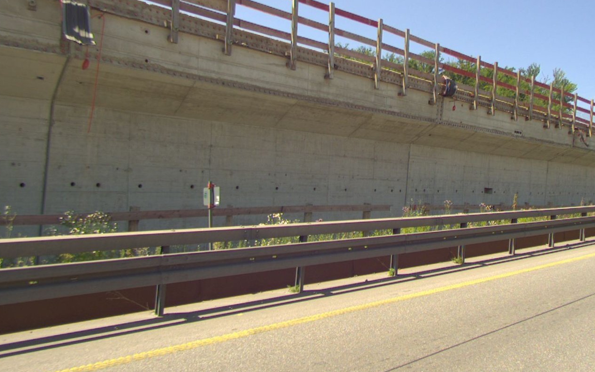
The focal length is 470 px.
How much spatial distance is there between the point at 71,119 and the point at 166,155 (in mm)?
1872

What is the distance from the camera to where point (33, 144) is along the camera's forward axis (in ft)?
27.7

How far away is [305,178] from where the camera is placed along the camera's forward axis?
12.1 m

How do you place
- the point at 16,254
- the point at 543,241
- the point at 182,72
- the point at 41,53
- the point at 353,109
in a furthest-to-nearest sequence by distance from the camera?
the point at 543,241 → the point at 353,109 → the point at 182,72 → the point at 41,53 → the point at 16,254

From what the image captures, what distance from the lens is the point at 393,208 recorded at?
14.2m

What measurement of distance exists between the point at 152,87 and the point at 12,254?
199 inches

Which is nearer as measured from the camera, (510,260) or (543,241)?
(510,260)

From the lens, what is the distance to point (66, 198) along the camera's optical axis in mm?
8813

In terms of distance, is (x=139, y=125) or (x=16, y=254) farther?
(x=139, y=125)

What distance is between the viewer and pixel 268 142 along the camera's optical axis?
11.4 metres

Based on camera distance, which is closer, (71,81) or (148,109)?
(71,81)

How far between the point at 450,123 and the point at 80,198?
10.4 metres

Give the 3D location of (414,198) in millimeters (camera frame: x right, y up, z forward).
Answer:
(3796, -379, 14821)

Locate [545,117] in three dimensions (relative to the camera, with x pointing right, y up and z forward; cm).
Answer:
(984, 264, 1792)

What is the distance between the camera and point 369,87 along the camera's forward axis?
1189 cm

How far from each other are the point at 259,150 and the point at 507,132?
9872 millimetres

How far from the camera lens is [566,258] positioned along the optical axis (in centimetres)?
922

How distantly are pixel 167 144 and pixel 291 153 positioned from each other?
127 inches

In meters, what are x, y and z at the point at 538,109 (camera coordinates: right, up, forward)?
(9.38, 2.88, 17.55)

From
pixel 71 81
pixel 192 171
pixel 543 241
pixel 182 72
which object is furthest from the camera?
pixel 543 241

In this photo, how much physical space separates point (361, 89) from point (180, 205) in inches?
205

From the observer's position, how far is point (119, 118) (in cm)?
929

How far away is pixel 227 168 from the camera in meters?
10.7
